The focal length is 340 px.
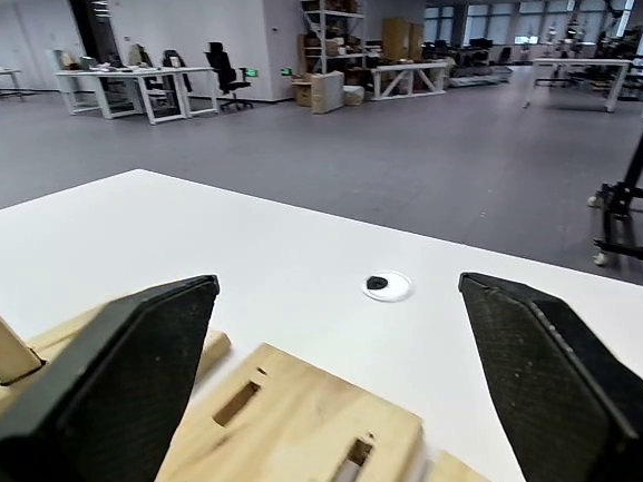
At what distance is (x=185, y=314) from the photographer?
0.081 m

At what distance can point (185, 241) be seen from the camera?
501 millimetres

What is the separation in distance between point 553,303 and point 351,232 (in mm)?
433

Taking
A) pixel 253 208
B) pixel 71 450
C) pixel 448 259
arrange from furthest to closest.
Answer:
pixel 253 208 → pixel 448 259 → pixel 71 450

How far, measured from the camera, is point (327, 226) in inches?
20.55

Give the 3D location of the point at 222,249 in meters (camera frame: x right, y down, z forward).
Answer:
(-0.137, 0.013, 0.471)

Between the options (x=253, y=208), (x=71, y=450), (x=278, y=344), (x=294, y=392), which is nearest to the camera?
(x=71, y=450)

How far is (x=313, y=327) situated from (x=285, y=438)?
0.427 feet

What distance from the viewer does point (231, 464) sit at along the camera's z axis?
189mm

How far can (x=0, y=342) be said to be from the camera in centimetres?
24.5

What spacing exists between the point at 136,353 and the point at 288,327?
0.886 feet

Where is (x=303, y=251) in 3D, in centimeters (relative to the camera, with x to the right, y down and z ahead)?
(-2.4, 1.4, 45.9)

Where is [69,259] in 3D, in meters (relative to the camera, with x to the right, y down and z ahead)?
(-0.344, 0.027, 0.473)

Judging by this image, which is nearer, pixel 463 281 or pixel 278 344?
pixel 463 281

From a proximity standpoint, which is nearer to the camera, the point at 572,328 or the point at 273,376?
the point at 572,328

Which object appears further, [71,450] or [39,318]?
[39,318]

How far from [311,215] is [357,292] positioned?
0.218 meters

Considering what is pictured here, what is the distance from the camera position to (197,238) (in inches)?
19.91

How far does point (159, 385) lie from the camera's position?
7.0 centimetres

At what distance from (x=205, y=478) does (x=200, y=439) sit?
2.5cm

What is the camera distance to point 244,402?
0.764 ft

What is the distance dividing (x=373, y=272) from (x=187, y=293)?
0.334m

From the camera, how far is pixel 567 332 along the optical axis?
6.0cm
